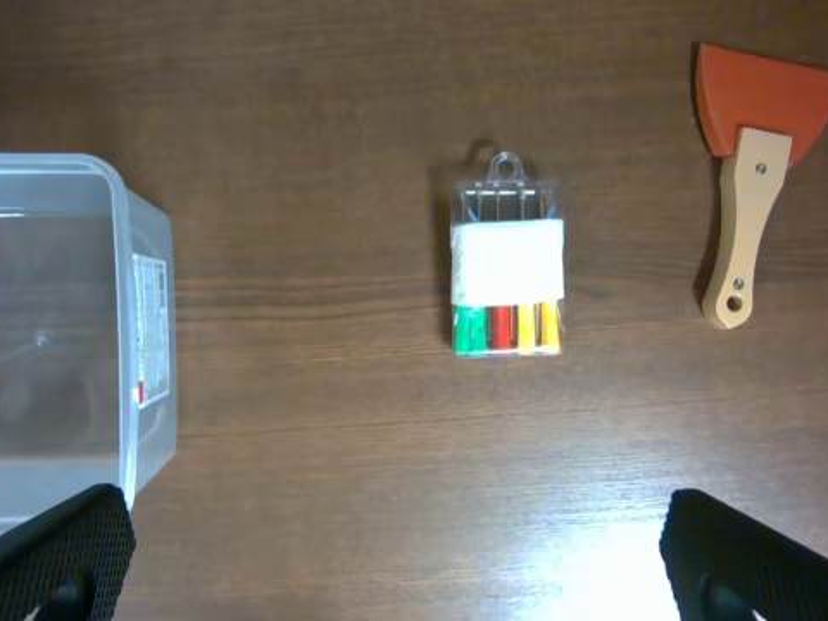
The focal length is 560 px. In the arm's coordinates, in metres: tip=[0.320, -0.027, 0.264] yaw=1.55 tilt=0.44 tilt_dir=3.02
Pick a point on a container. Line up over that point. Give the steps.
Container: at (11, 387)
Going straight down, the gripper lands at: (374, 366)
Error right in the image ≈ -0.237 m
Error up in the image ≈ -0.015 m
Image right, in the arm's axes = (cos(yaw), sin(yaw)) = (cos(1.55), sin(1.55)) = (0.021, 1.000)
Image up, in the arm's axes = (-sin(yaw), cos(yaw)) = (-1.000, 0.021)
Move = error right × image right + error up × image up = -0.237 × (0.021, 1.000) + (-0.015) × (-1.000, 0.021) = (0.010, -0.237) m
Target = tip + move = (0.320, -0.027) + (0.010, -0.237) = (0.330, -0.264) m
Distance to move = √(0.010² + (-0.237)²) = 0.237 m
Lined up already (within 0.02 m)? 0.237 ≥ 0.02, so no
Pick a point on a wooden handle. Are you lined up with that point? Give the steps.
Wooden handle: at (751, 181)
Going straight down, the gripper lands at: (374, 366)
Error right in the image ≈ 0.244 m
Error up in the image ≈ 0.121 m
Image right, in the arm's axes = (cos(yaw), sin(yaw)) = (cos(1.55), sin(1.55)) = (0.021, 1.000)
Image up, in the arm's axes = (-sin(yaw), cos(yaw)) = (-1.000, 0.021)
Move = error right × image right + error up × image up = 0.244 × (0.021, 1.000) + 0.121 × (-1.000, 0.021) = (-0.116, 0.247) m
Target = tip + move = (0.320, -0.027) + (-0.116, 0.247) = (0.204, 0.220) m
Distance to move = √((-0.116)² + 0.247²) = 0.273 m
Lined up (within 0.02 m)? 0.273 ≥ 0.02, so no
